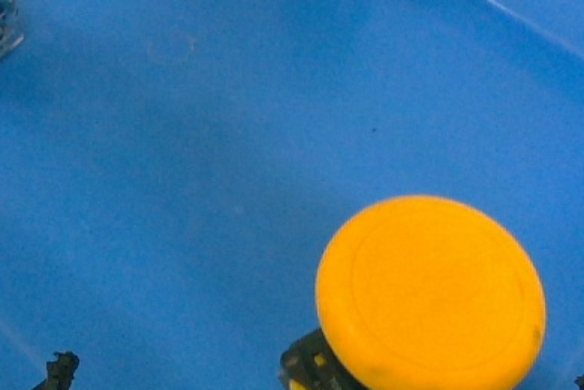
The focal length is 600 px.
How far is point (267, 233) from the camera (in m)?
0.183
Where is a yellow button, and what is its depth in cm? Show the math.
Pixel: (430, 302)
Edges: (316, 304), (544, 304)
Size in the image = 544 - 316 = 228 px
Actual size: about 3.7 cm
Distance from the camera = focal length * actual size / size in the image = 600 * 3.7 / 228 = 9.7 cm
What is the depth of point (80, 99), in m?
0.204
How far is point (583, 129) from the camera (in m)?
0.208
